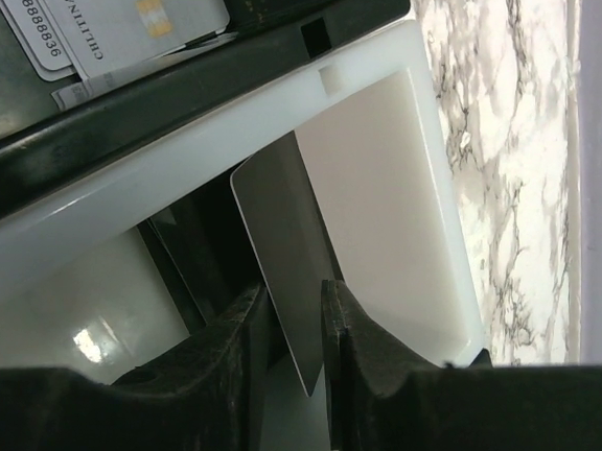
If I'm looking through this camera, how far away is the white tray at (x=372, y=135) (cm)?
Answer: It's roughly 14.2 centimetres from the lens.
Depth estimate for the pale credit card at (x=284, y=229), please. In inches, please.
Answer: Estimated at 6.8 inches.
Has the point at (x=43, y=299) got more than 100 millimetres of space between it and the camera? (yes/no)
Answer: Yes
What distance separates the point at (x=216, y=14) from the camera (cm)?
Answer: I'd estimate 15.6 centimetres.
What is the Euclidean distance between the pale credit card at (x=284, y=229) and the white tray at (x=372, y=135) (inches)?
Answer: They're about 2.0 inches apart.
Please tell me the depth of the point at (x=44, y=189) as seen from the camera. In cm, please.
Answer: 7.3 centimetres.
